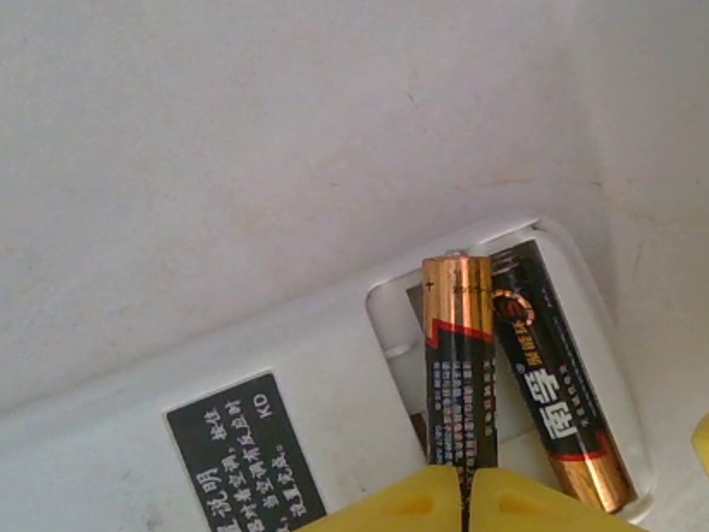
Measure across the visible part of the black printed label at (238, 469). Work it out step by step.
Actual span ≈ 1.7 cm
Opposite edges: (195, 487), (298, 445)
Span in pixels = sqrt((298 - 195)^2 + (487 - 445)^2) = 111 px
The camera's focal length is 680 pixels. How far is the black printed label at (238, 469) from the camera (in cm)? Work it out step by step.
Depth = focal length * actual span / span in pixels = 680 * 1.7 / 111 = 10.4 cm
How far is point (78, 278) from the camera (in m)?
0.12
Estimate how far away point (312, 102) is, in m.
0.12
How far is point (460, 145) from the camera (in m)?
0.12
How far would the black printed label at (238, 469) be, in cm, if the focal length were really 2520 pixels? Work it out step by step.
Depth = focal length * actual span / span in pixels = 2520 * 1.7 / 111 = 38.6 cm
